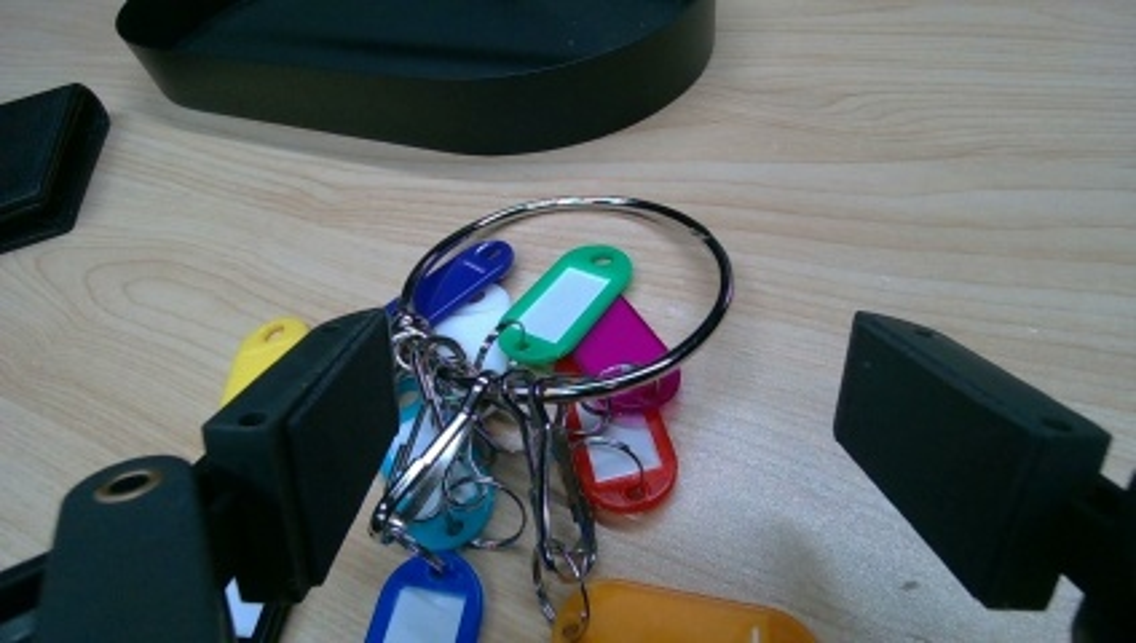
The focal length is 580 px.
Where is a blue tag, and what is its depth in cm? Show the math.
Pixel: (432, 601)
Edges: (381, 597), (480, 597)
Apparent span = 480 - 381 = 99 px
Real span ≈ 2.0 cm
Depth = focal length * real span / apparent span = 580 * 2.0 / 99 = 11.7 cm
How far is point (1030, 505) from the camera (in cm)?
6.1
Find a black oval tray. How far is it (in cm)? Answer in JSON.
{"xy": [558, 89], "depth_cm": 19.1}
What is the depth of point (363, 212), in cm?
20.2
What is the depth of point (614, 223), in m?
0.180
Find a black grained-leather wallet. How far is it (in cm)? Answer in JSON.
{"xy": [57, 121], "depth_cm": 24.6}
